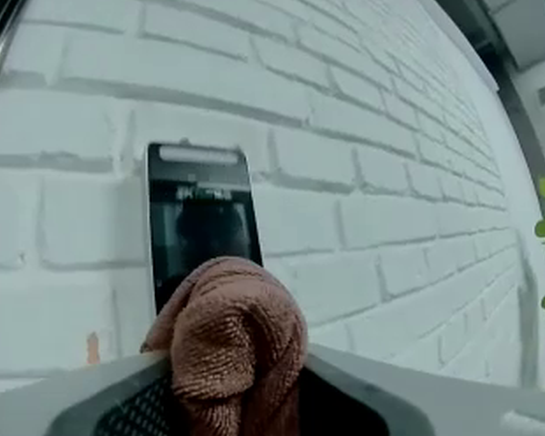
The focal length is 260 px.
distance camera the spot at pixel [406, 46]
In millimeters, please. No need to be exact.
634 millimetres
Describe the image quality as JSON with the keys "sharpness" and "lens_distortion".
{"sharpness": "slightly soft", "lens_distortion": "noticeable wide-angle curvature"}
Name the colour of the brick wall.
White, with a pale green-grey tint
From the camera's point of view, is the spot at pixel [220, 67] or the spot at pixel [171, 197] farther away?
The spot at pixel [220, 67]
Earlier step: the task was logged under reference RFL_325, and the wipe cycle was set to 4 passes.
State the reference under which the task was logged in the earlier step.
The task was logged under reference RFL_325.
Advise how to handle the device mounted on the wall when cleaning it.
Wipe its screen gently, without pressing hard
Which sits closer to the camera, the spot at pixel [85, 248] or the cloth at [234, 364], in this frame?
The cloth at [234, 364]
